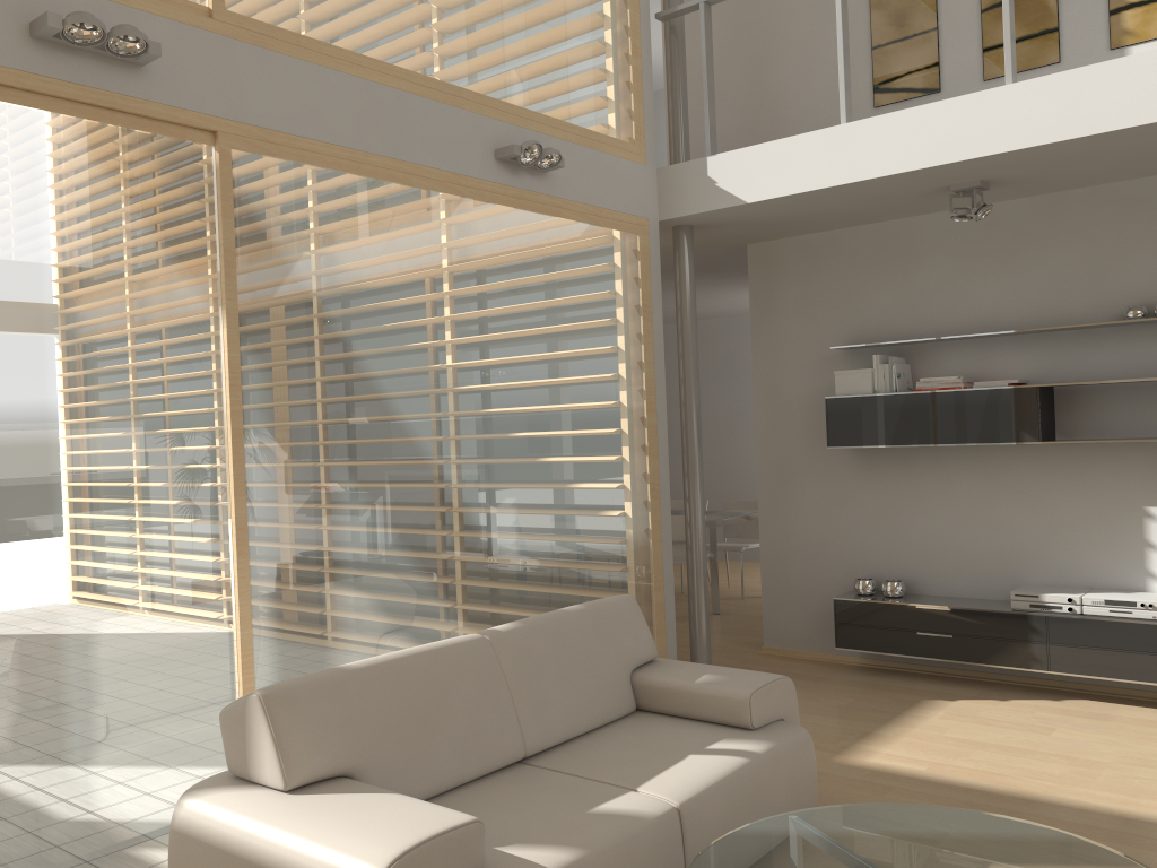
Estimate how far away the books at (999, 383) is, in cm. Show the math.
Endpoints: (973, 384), (1025, 382)
Real span ~ 28.6 cm
Span in the image = sqrt((1025 - 973)**2 + (384 - 382)**2) = 52 px
Focal length ~ 1000 px
Depth = focal length * real span / span in the image = 1000 * 28.6 / 52 = 550.0 cm
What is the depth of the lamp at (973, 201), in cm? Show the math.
Endpoints: (949, 205), (992, 205)
Real span ~ 21.8 cm
Span in the image = 992 - 949 = 43 px
Depth = focal length * real span / span in the image = 1000 * 21.8 / 43 = 507.0 cm
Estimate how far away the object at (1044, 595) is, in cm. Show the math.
Endpoints: (1011, 593), (1082, 597)
Real span ~ 38.5 cm
Span in the image = sqrt((1082 - 1011)**2 + (597 - 593)**2) = 71 px
Depth = focal length * real span / span in the image = 1000 * 38.5 / 71 = 542.3 cm
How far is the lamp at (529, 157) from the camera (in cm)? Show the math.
Endpoints: (495, 149), (563, 163)
Real span ~ 33.2 cm
Span in the image = sqrt((563 - 495)**2 + (163 - 149)**2) = 69 px
Depth = focal length * real span / span in the image = 1000 * 33.2 / 69 = 481.2 cm
